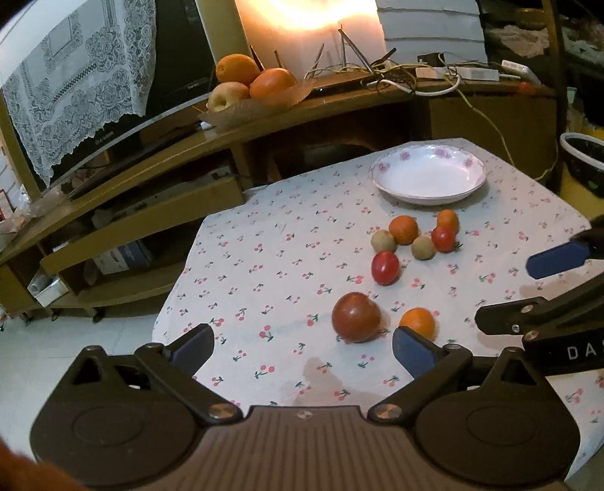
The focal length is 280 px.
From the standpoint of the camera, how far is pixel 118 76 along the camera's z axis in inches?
19.44

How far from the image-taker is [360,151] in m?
0.567

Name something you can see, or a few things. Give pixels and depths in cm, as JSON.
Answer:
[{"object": "empty white plate", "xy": [429, 178], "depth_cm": 39.8}, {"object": "cloth-covered table", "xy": [264, 242], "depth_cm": 39.2}]

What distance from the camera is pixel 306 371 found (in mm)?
226

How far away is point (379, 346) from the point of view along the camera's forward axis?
22.7 centimetres

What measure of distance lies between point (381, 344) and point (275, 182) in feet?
1.403

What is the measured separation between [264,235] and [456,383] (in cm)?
35.8

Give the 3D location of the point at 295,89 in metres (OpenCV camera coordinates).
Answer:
(-0.016, -0.292, 0.415)

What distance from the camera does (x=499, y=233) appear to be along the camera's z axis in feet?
0.910

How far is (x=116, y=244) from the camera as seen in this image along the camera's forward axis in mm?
549

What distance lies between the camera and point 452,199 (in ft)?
1.033

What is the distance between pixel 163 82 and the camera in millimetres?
539

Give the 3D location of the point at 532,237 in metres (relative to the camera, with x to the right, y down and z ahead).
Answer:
(0.273, -0.028, 0.253)

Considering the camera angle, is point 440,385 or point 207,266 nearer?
point 440,385

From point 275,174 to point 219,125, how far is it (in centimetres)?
16.1

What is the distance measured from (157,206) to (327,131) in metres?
0.393

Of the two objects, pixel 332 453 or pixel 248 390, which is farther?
pixel 248 390
